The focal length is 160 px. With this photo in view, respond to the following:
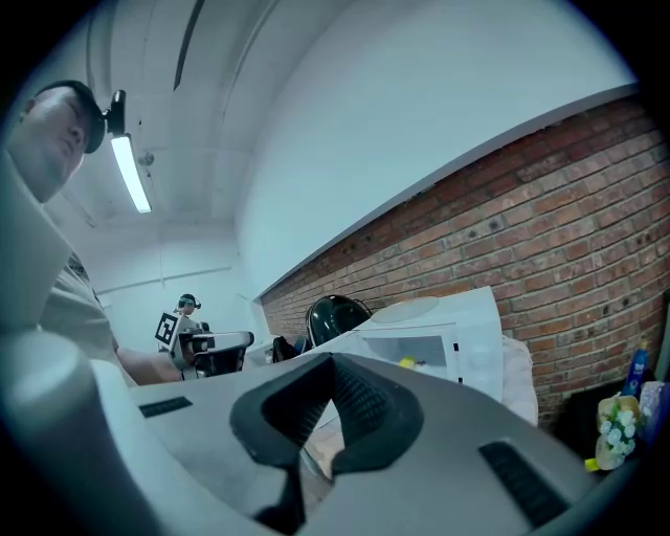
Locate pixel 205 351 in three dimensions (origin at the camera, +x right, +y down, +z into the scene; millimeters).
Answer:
(-218, 134, 205)

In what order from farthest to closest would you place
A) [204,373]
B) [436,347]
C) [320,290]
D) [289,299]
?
[289,299]
[320,290]
[436,347]
[204,373]

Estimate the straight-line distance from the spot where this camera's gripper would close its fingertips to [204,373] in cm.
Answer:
27.4

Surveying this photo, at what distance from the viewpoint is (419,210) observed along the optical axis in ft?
1.949

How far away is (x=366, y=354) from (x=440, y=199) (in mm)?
654

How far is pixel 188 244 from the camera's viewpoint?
7.155 feet

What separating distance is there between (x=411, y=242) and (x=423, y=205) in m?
0.162

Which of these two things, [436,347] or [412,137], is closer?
[412,137]

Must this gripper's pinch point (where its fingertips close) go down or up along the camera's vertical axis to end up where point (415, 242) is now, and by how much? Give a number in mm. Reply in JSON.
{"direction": "up", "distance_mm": 177}

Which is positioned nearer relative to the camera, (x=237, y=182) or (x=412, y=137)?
(x=412, y=137)

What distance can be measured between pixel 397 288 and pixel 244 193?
2399mm

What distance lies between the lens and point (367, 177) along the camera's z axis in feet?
1.945

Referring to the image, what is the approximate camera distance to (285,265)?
4.161 ft

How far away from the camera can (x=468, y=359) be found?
0.846 ft

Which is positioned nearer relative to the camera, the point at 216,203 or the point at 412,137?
the point at 412,137

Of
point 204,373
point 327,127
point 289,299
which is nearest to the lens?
point 204,373

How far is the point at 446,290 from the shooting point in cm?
56.0

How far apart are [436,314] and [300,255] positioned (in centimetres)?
88.1

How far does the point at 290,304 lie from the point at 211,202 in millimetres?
2222

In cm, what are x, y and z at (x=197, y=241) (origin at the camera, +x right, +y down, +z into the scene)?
(-248.4, -53.6, 228.5)

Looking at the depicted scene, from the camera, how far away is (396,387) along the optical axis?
65 millimetres

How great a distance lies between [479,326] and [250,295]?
2.837 m

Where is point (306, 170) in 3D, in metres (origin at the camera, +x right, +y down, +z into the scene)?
(-0.186, -0.627, 0.879)

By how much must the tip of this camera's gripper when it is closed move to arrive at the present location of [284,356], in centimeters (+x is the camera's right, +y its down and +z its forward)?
(-48.7, 75.8, 125.9)

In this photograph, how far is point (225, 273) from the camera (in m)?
2.450

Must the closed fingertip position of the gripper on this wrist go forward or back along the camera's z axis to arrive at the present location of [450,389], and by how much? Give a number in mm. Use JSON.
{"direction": "back", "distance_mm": 52}

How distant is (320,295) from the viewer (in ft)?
3.950
